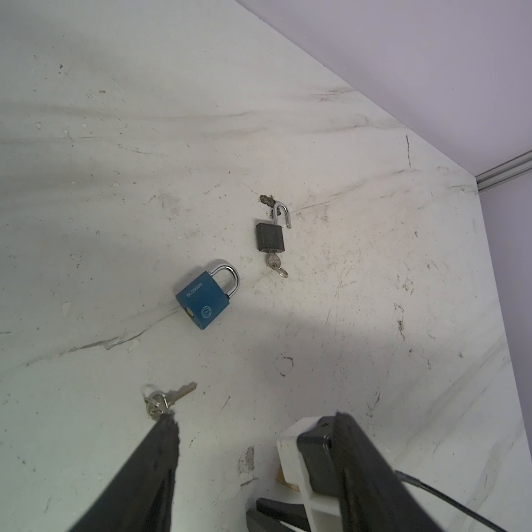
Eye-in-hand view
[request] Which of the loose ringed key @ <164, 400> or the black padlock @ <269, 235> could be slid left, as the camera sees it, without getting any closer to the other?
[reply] the loose ringed key
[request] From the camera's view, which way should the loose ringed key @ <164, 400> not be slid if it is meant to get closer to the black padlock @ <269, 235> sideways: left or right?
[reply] left
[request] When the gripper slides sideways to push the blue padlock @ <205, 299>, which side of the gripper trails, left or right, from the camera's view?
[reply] right
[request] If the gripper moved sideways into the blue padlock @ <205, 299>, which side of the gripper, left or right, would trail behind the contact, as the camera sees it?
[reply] right
